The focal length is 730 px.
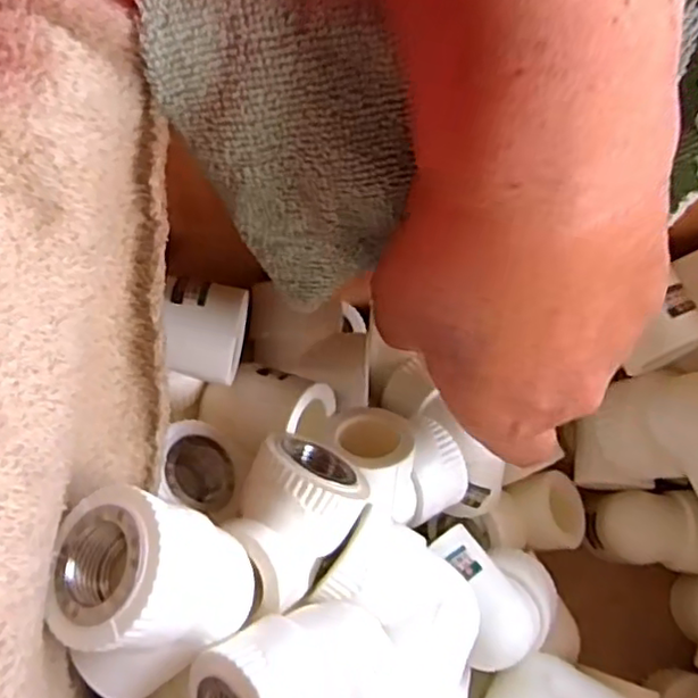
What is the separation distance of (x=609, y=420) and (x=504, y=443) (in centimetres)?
12.7

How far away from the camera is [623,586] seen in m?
0.392

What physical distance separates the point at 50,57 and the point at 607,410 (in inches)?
10.55

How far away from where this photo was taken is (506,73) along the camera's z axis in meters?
0.141

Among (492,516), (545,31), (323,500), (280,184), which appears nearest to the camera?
(545,31)

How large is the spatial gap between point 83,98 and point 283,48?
4.8 cm

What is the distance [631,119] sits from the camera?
0.497 feet

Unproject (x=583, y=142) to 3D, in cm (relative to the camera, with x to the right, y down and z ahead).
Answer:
(4.6, -4.1, 14.7)

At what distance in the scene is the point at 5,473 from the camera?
0.475ft

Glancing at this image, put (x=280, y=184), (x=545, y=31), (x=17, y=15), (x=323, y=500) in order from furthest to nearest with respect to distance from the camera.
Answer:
(x=323, y=500) → (x=280, y=184) → (x=17, y=15) → (x=545, y=31)

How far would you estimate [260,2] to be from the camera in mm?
165

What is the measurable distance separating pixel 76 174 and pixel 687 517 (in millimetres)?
312

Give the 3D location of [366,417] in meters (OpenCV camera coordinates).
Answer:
(0.007, 0.027, 0.292)

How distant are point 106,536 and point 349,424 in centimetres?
12.0

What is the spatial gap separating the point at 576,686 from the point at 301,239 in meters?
0.214

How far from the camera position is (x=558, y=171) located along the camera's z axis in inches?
5.83

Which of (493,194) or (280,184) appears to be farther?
(280,184)

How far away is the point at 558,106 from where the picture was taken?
143 mm

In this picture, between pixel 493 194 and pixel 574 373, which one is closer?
pixel 493 194

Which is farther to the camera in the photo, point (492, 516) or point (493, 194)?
point (492, 516)

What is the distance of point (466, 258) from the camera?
16.6 centimetres

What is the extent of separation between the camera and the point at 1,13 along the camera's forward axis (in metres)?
0.159

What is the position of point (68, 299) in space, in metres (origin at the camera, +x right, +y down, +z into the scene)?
(-0.068, -0.012, 0.172)
